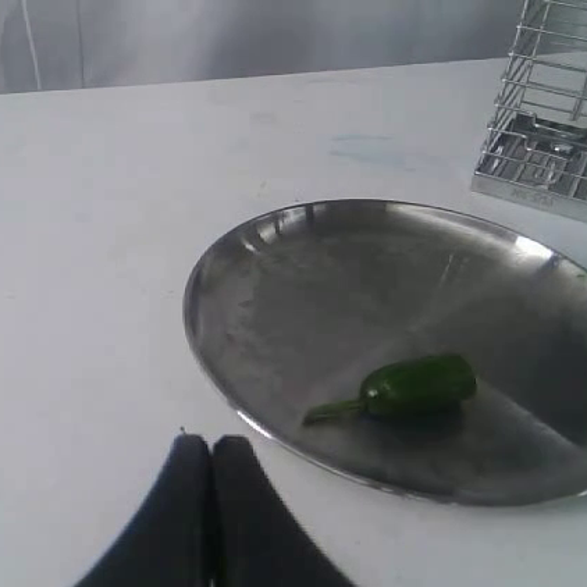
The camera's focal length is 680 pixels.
[request] After a 300 mm push forward along its pointing axis, is the end effector still shy of the chili at (x=413, y=387)?
[reply] No.
[request] In which direction and by how much should the end effector translate sideways to align with the chili at (x=413, y=387)?
[reply] Right by 99 mm.
